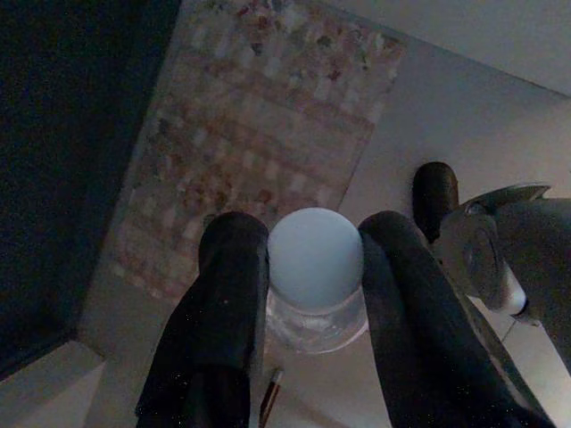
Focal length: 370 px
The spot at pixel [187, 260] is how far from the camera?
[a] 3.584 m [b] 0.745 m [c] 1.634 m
[b]
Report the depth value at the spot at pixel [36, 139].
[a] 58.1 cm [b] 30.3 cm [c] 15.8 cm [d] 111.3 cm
[a]
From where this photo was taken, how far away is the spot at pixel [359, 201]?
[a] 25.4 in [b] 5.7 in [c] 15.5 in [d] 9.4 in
[a]
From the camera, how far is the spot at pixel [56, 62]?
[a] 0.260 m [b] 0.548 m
[b]
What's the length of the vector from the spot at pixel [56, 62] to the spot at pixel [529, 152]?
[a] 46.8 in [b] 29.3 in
[b]
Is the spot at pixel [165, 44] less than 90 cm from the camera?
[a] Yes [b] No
[a]
